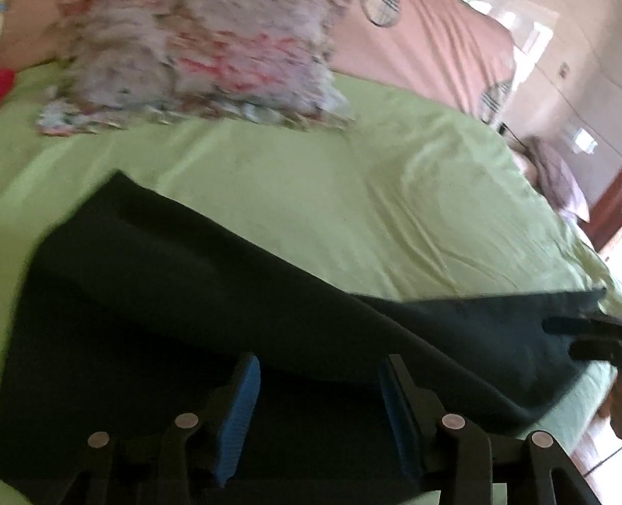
how far away is the floral pillow at (194, 51) from the pink headboard at (428, 40)
Answer: About 542 mm
How far does the camera sit from the spot at pixel (381, 94)?
Answer: About 586 mm
Quick one: the pink headboard at (428, 40) or the floral pillow at (194, 51), which is farther out from the camera?
Answer: The pink headboard
